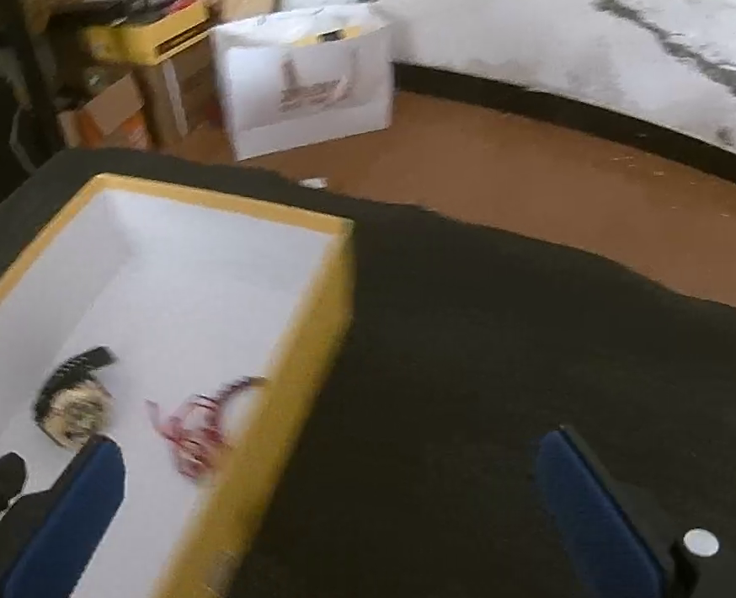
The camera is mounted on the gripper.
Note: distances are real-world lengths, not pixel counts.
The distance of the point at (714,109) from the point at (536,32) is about 61.7 cm.
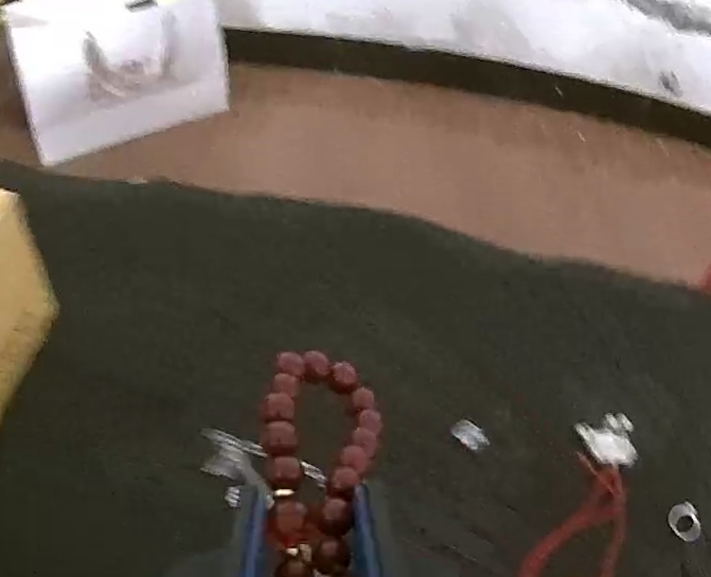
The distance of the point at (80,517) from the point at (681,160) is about 158.8 cm.
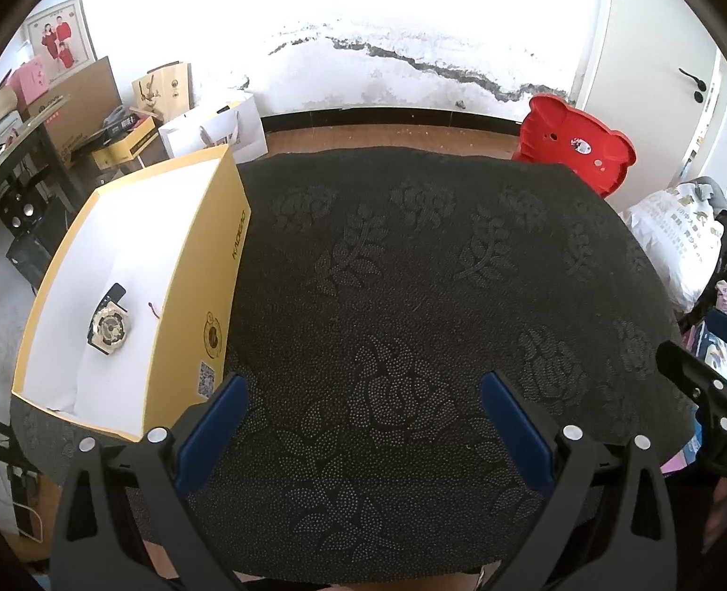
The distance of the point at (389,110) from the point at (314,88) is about 42.7 cm.
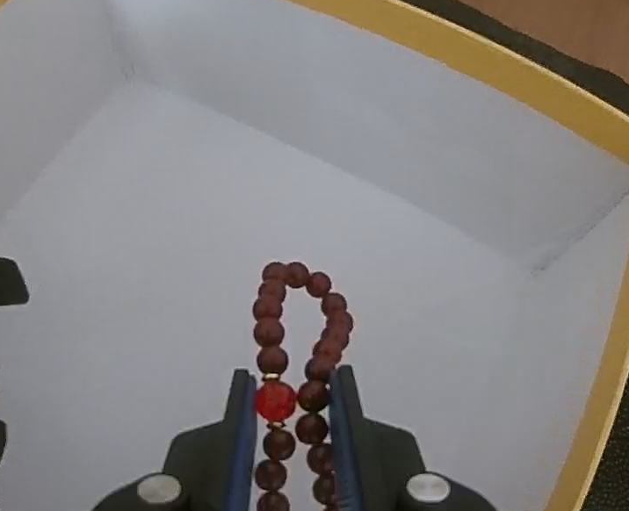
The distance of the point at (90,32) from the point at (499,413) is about 24.5 cm.
